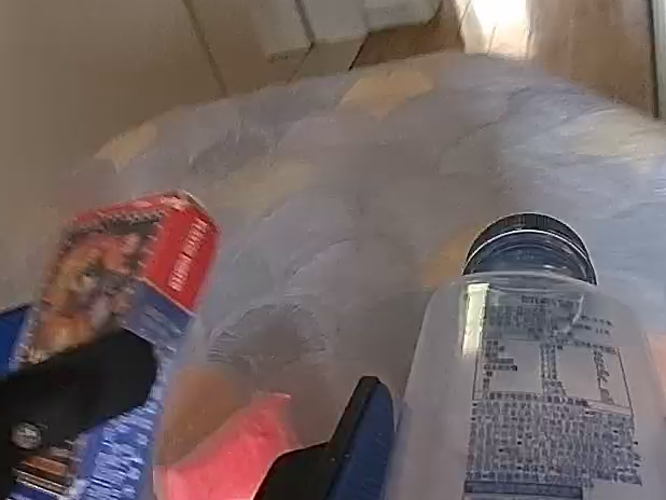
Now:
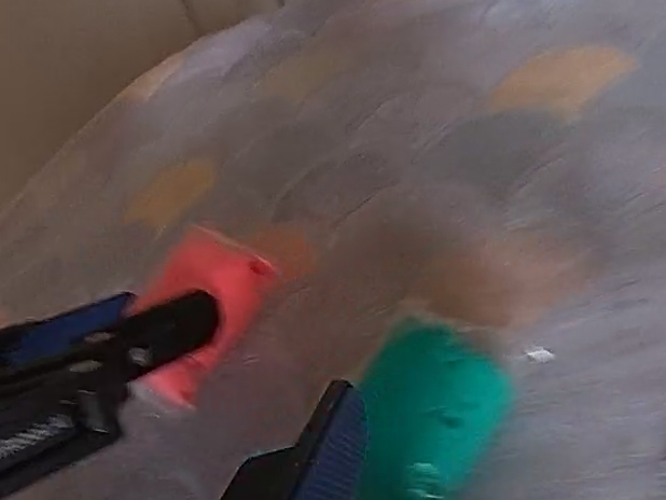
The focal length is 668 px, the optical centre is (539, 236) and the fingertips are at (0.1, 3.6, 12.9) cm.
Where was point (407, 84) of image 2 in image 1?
[352, 231]
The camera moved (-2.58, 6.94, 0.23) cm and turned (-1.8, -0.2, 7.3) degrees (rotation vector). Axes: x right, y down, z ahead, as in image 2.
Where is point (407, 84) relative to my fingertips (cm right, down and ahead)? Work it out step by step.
In image 1: (352, 231)
Lens distortion: small
Without the rotation = (352, 231) rotated by (1.8, 0.2, -7.3) degrees = (354, 234)
Shift in y = 234 − 84 = 150 px
Pixels from centre = 234 − 236 = -2 px
Depth = (focal length × move down − pixels from centre × move ahead) / shift = (668 × 6.94 − (-2) × 0.23) / 150 = (4635.92 − (-0.46)) / 150 = 4636.38 / 150 = 30.9 cm
Right of the camera ≈ -6.3 cm
Down from the camera ≈ -7.3 cm
From the fingertips = (right, down, depth) − fingertips = (-6.3, -7.3, 30.9) − (0.1, 3.6, 12.9) = (-6.4, -10.9, 18.0) cm
Would closing now pinch that exact spot? no
